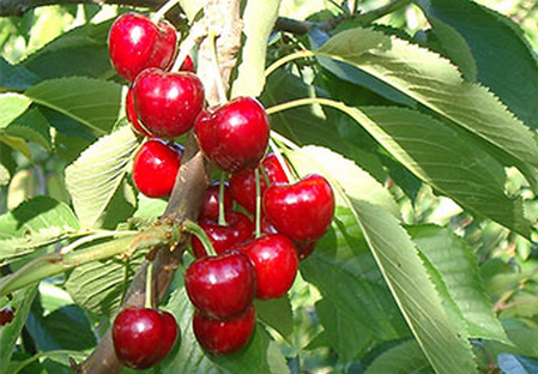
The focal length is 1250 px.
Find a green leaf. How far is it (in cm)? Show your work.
Pixel: (445, 162)
Edges: (351, 109), (529, 224)
Size in pixels = sqrt((529 - 351)^2 + (224 - 109)^2) = 212 px
True size ≈ 8.3 cm
Distance from the camera = focal length * true size / size in pixels = 1250 * 8.3 / 212 = 48.9 cm
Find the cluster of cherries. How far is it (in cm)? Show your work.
Pixel: (222, 224)
Edges: (167, 23), (246, 342)
Size in pixels = sqrt((246 - 167)^2 + (342 - 23)^2) = 329 px
True size ≈ 10.8 cm
Distance from the camera = focal length * true size / size in pixels = 1250 * 10.8 / 329 = 41.0 cm
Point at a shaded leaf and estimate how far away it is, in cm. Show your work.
Pixel: (459, 279)
Edges: (425, 225), (507, 343)
Size in pixels = sqrt((507 - 425)^2 + (343 - 225)^2) = 144 px
True size ≈ 5.4 cm
Distance from the camera = focal length * true size / size in pixels = 1250 * 5.4 / 144 = 46.9 cm
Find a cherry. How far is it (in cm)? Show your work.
Pixel: (234, 134)
Edges: (205, 154), (264, 113)
Size in pixels = sqrt((264 - 205)^2 + (154 - 113)^2) = 72 px
True size ≈ 2.3 cm
Distance from the camera = focal length * true size / size in pixels = 1250 * 2.3 / 72 = 39.9 cm
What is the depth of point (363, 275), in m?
0.467
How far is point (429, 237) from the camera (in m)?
0.472
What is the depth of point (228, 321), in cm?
40.8
